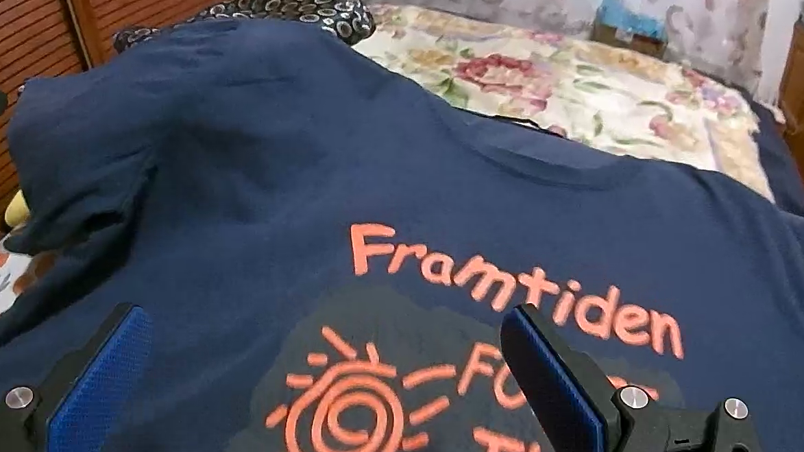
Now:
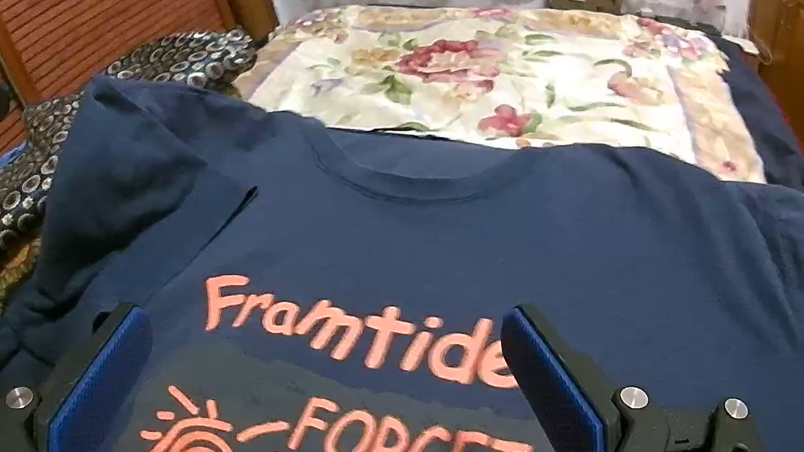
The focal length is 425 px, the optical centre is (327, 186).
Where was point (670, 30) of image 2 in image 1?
[709, 84]
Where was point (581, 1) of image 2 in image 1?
[627, 42]
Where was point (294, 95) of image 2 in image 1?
hidden
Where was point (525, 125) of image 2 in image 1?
hidden
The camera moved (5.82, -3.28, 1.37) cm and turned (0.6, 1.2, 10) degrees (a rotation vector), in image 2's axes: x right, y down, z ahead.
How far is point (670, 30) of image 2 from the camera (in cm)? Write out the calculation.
Same point in image 1: (709, 84)
Lens distortion: too large to triangulate
Depth by eye ≈ 77.3 cm
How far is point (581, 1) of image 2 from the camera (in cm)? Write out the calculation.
Same point in image 1: (627, 42)
Lens distortion: too large to triangulate
Depth by eye ≈ 119.5 cm
